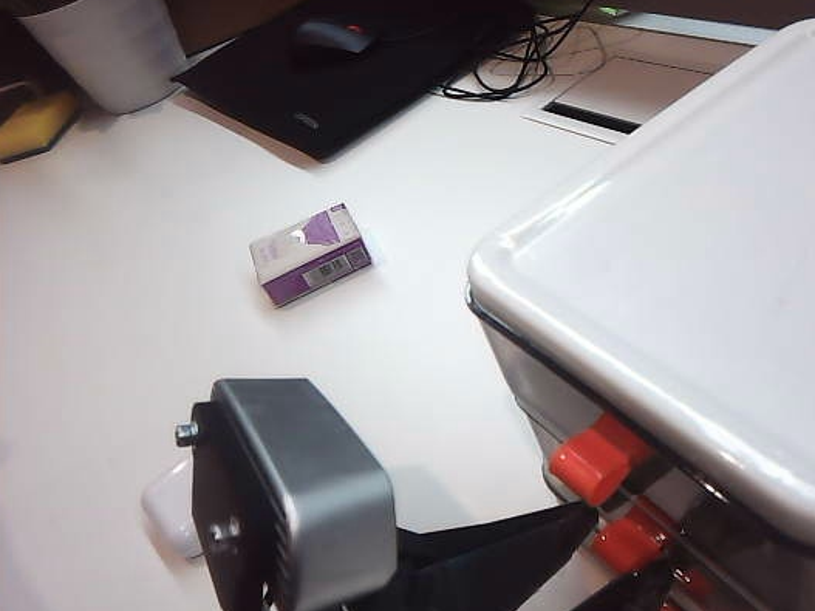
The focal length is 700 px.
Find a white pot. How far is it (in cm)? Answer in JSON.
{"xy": [113, 36], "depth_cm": 81.0}
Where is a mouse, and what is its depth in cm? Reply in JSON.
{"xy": [333, 34], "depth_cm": 73.5}
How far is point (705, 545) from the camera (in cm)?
17.6
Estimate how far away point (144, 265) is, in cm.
59.0
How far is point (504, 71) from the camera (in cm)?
66.7
